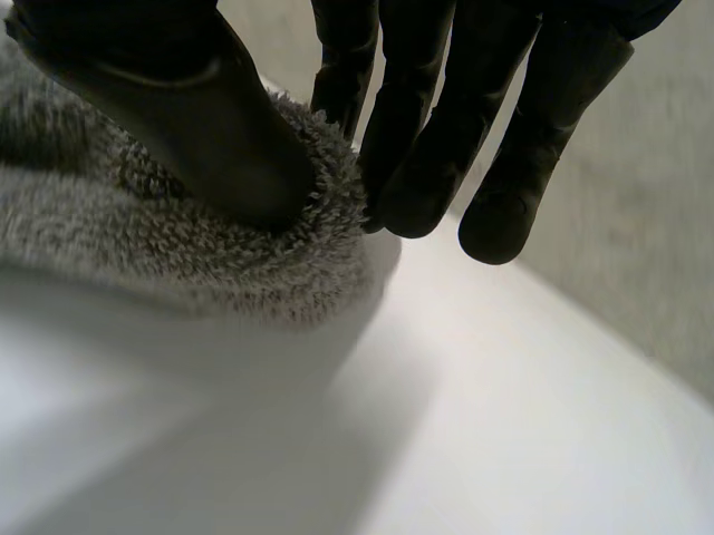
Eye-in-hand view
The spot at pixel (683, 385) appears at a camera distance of 57.7 cm.
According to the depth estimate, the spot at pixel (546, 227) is 61.9 cm from the camera.
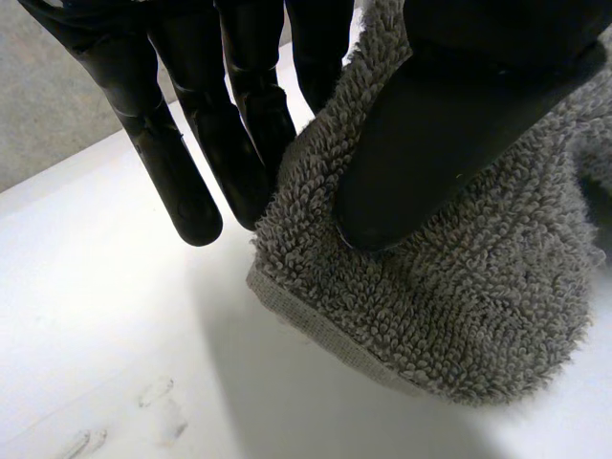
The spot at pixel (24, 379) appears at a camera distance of 21.7 cm.
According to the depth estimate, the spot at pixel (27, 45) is 53.3 cm from the camera.
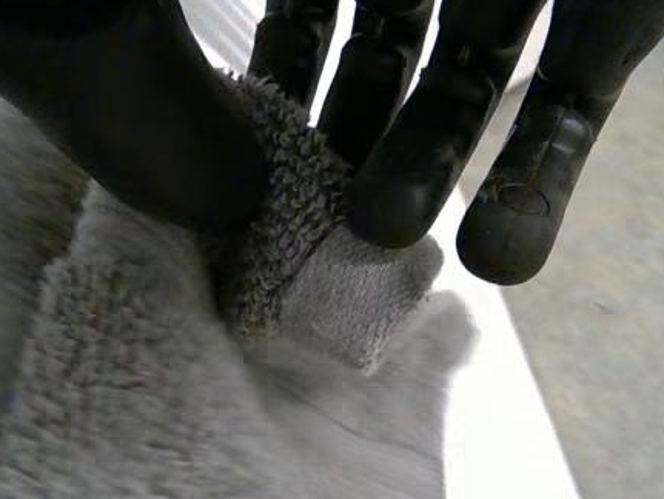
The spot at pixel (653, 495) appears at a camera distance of 57.6 cm.
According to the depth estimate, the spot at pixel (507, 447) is 48.4 cm from the camera.
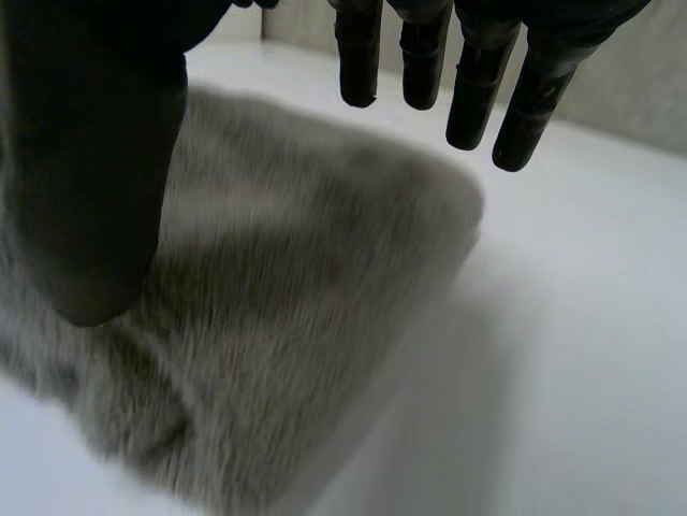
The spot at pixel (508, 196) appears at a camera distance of 38.2 cm.
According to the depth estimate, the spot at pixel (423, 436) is 19.3 cm from the camera.
